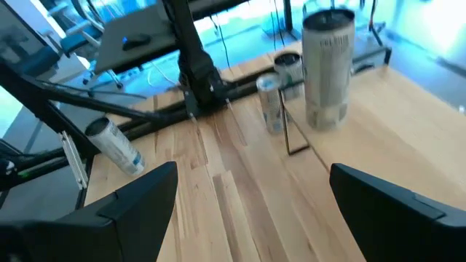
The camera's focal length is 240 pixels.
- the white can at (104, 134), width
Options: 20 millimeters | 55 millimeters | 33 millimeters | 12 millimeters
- 55 millimeters
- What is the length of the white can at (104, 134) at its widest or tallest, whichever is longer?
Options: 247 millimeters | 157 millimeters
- 157 millimeters
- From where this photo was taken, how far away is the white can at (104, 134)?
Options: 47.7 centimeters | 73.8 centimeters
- 47.7 centimeters
